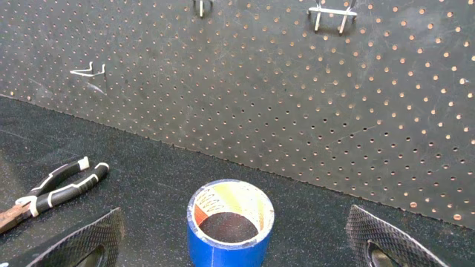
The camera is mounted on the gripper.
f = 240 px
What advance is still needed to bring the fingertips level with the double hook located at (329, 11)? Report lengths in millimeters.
Around 248 millimeters
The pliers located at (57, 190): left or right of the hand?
Left
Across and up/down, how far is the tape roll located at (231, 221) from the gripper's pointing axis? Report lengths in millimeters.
9 millimeters left, 160 millimeters down
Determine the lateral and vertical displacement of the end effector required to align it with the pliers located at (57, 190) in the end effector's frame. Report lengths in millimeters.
218 millimeters left, 122 millimeters down
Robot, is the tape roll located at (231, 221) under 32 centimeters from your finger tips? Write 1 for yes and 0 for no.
1
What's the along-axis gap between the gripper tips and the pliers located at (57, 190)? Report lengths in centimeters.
Around 14.6 centimeters
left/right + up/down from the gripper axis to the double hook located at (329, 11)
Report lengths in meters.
0.104 meters right, 0.068 meters up
